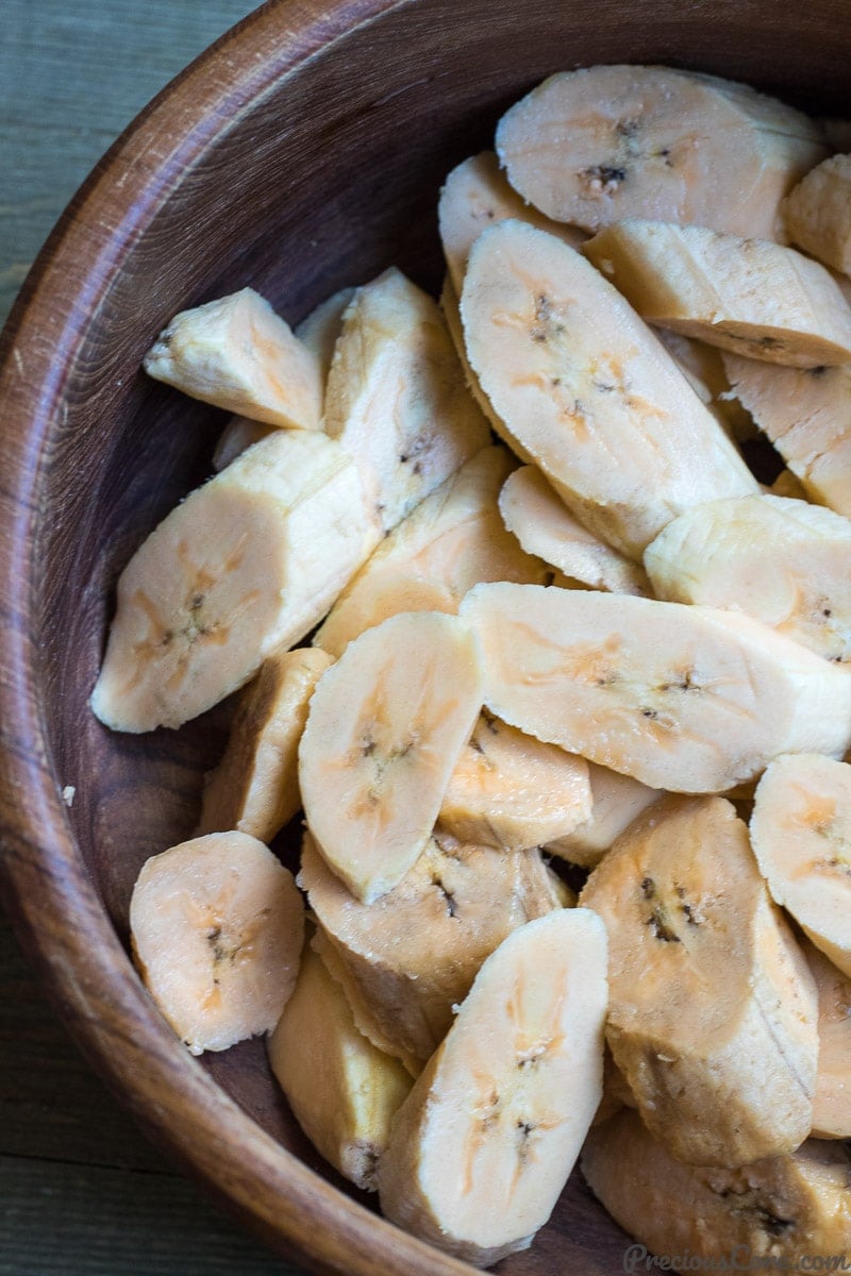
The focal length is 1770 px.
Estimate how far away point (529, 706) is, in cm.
29.1
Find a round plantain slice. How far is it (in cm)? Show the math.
Location: (654, 148)
Opposite edges: (497, 138), (820, 158)
Span in the image = √((820 − 497)² + (158 − 138)²) = 324 px
Real span ≈ 5.7 cm
Depth = focal length × real span / span in the image = 1770 × 5.7 / 324 = 31.1 cm
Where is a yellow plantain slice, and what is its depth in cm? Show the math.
Location: (704, 987)
Opposite edges: (661, 803), (746, 1162)
Span in the image = √((746 − 661)² + (1162 − 803)²) = 369 px
Real span ≈ 5.8 cm
Depth = focal length × real span / span in the image = 1770 × 5.8 / 369 = 27.8 cm
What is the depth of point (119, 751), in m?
0.303
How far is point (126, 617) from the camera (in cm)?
30.3
